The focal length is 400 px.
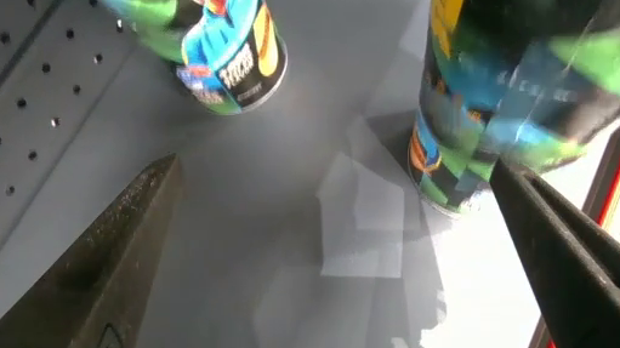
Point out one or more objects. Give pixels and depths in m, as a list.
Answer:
- back can [220, 35]: 0.181 m

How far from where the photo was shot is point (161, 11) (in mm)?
156

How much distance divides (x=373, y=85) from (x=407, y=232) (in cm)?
8.5

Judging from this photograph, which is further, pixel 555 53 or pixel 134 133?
pixel 134 133

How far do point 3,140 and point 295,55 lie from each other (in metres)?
0.17

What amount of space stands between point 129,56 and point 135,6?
0.12 metres

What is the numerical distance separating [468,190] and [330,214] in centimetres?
7.2

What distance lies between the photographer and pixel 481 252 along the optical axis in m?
0.19

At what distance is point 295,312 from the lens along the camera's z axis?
7.55 inches

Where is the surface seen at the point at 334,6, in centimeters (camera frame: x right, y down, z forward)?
(1.5, -10.4, 25.0)

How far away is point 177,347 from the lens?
0.642 feet

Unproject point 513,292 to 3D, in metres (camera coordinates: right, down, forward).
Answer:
(0.093, 0.054, 0.179)

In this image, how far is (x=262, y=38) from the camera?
205 millimetres

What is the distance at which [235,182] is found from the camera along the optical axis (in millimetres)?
219

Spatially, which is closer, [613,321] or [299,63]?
[613,321]

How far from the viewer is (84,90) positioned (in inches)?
9.71

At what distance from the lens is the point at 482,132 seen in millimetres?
115

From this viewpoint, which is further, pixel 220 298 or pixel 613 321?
pixel 220 298
